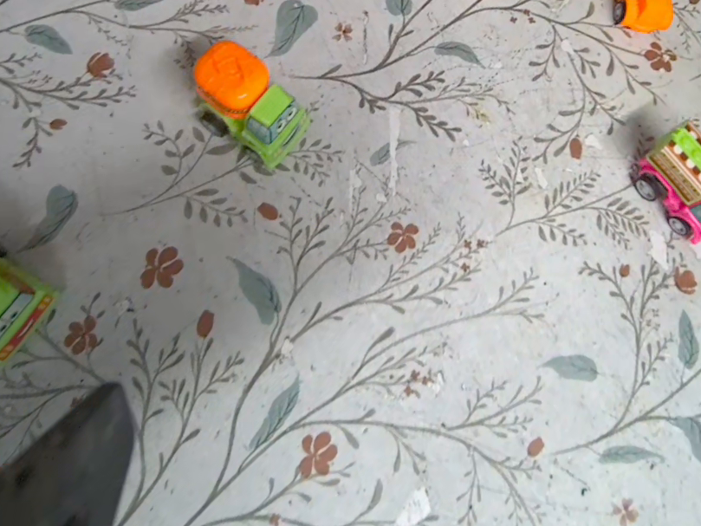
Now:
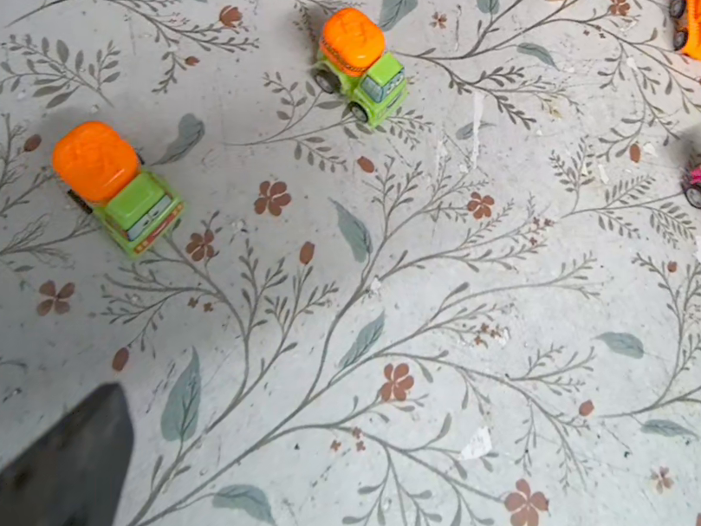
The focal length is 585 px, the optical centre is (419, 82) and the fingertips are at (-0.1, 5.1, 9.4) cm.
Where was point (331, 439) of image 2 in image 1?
out of view
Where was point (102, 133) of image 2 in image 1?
out of view
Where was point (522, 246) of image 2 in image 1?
[453, 275]
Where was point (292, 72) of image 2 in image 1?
[175, 118]
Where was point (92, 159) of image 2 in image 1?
out of view
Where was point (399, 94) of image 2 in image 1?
[296, 127]
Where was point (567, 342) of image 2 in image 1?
[510, 376]
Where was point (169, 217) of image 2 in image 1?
[36, 312]
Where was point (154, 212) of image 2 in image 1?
[11, 314]
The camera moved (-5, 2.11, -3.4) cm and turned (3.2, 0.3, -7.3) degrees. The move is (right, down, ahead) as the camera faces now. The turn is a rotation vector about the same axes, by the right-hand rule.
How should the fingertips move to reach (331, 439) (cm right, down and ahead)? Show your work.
Same point in image 1: out of view, so can't triangulate
Estimated depth ≈ 24.5 cm
Right of the camera ≈ -3.7 cm
Down from the camera ≈ 14.0 cm
From the fingertips = (right, down, depth) − fingertips = (-3.7, 14.0, 24.5) − (-0.1, 5.1, 9.4) = (-3.6, 8.9, 15.1) cm
Between the fingers? no
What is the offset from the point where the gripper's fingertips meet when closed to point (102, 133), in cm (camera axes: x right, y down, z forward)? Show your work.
Same point in image 1: out of view, so can't triangulate
Estimated depth ≈ 23.5 cm
Right of the camera ≈ -12.8 cm
Down from the camera ≈ 1.9 cm
From the fingertips = (right, down, depth) − fingertips = (-12.8, 1.9, 23.5) − (-0.1, 5.1, 9.4) = (-12.7, -3.2, 14.1) cm
Between the fingers? no
